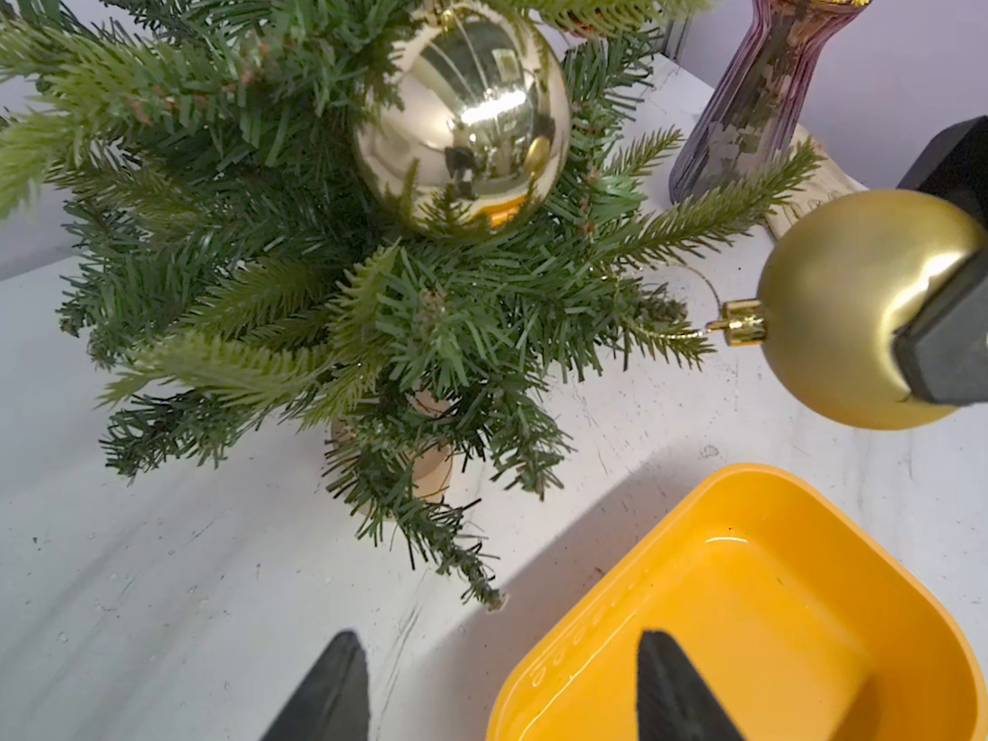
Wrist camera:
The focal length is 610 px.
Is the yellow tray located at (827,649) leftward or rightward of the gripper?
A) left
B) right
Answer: B
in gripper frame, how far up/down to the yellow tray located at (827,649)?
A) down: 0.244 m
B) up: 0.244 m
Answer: A
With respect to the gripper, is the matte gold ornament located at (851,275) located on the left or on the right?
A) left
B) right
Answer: B
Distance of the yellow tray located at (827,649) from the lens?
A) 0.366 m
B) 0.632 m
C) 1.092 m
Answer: A
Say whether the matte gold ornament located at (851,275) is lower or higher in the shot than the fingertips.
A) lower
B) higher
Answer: B
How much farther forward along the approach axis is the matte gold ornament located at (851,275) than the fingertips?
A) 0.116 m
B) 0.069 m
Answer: B
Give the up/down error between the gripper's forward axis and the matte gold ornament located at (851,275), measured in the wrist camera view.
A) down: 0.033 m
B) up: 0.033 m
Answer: B
